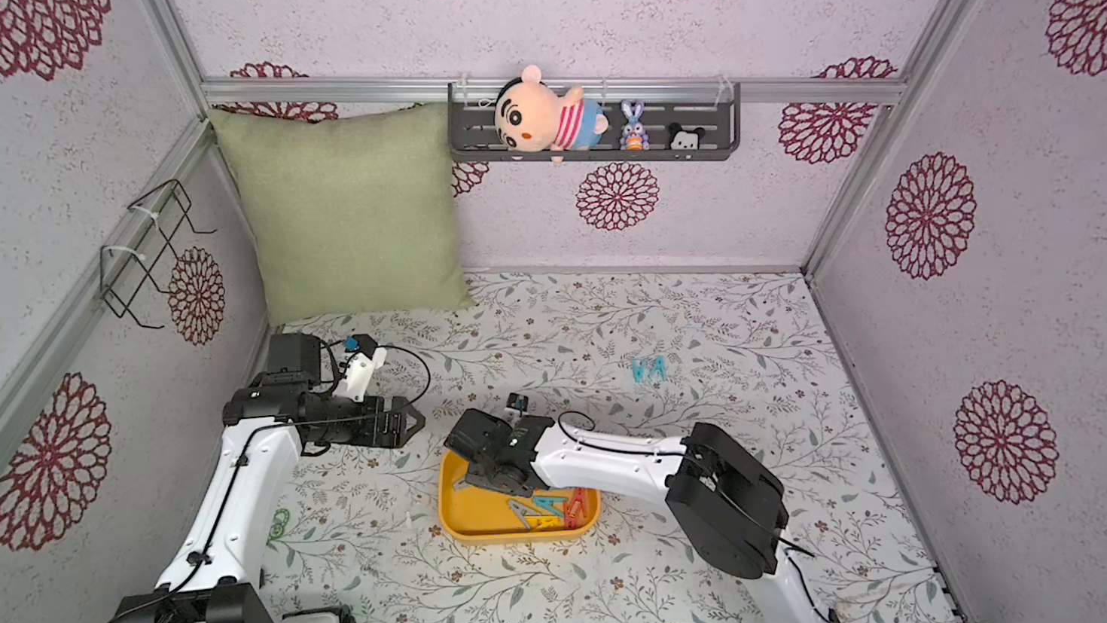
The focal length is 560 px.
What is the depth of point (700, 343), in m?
1.121
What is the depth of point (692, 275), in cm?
124.7
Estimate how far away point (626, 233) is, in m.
1.221
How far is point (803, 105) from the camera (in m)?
1.007
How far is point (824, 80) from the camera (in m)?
0.967
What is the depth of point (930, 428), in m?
0.937
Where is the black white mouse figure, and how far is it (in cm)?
(681, 138), 93.7 cm
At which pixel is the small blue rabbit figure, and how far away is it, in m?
(635, 135), 0.920 m
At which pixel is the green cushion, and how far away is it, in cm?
(355, 215), 98.5 cm
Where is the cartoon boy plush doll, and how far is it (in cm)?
(532, 115), 85.8 cm
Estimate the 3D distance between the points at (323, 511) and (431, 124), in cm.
66.5
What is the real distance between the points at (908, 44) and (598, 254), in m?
0.651
